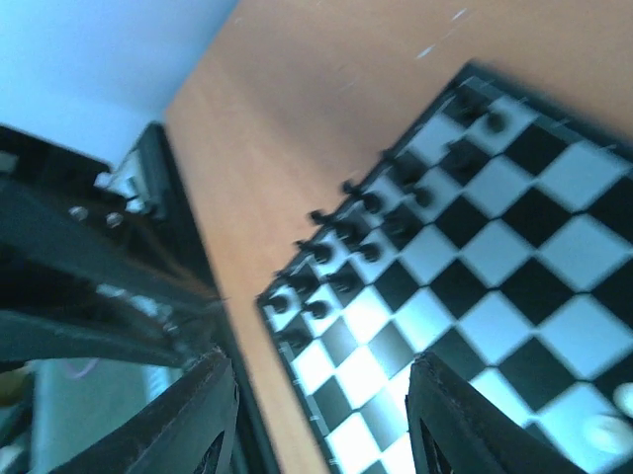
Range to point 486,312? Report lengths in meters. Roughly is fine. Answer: 0.23 m
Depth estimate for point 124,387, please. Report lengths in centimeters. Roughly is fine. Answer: 53 cm
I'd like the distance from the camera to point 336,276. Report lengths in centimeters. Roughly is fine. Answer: 31 cm
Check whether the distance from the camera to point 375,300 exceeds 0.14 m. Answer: Yes
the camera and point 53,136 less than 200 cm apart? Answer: Yes
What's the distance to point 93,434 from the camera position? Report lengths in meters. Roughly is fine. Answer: 0.55 m
